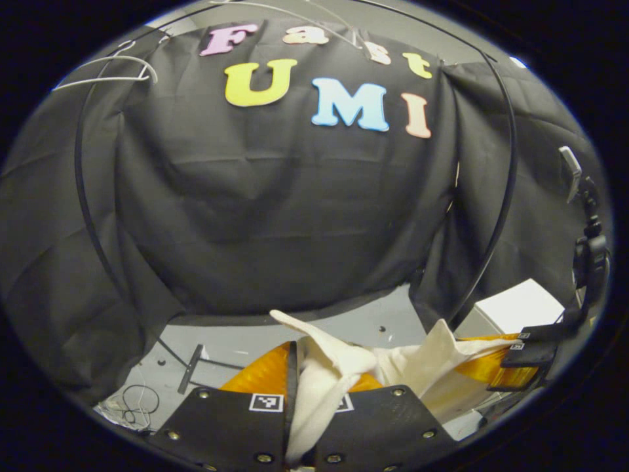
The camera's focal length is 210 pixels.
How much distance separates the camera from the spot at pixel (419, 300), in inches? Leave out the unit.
43.6

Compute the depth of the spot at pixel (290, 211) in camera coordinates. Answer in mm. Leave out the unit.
837

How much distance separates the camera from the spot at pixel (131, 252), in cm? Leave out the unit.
65.1

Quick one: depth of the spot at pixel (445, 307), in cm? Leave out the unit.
101.5

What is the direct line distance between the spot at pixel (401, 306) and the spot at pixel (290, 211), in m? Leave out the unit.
0.870

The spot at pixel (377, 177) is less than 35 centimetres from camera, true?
no

